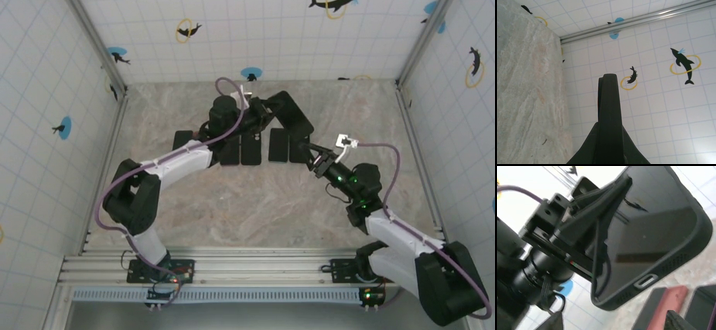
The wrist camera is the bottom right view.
Measured sideways from the fingers, the position of the phone at <653, 213> is 2 cm right.
